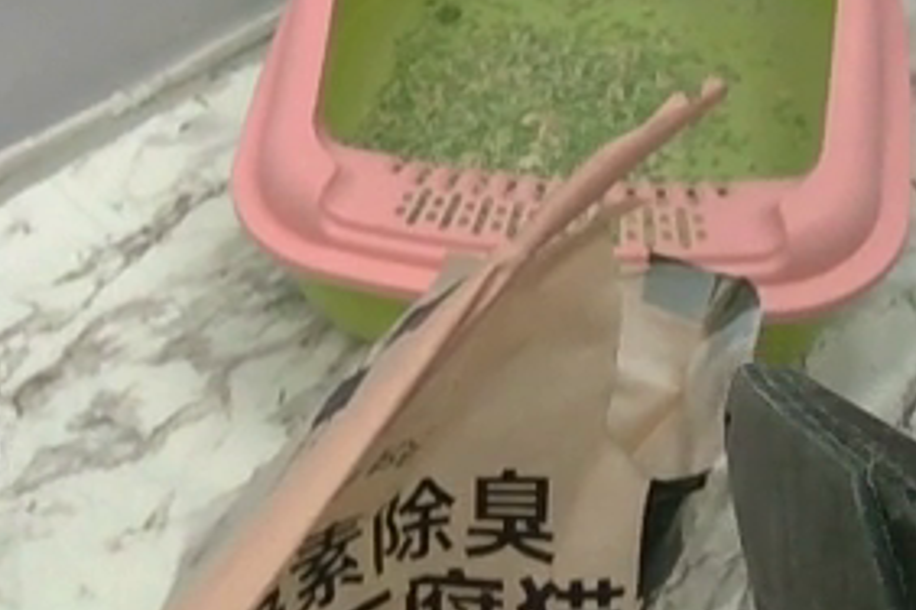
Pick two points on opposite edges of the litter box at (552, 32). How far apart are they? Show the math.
Physical size ≈ 27.3 cm
Edge pixels: (284, 17), (906, 52)
Size in pixels = sqrt((906 - 284)^2 + (52 - 17)^2) = 623 px
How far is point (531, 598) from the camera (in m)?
0.319
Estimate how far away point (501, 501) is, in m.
0.320
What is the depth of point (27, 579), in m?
0.509
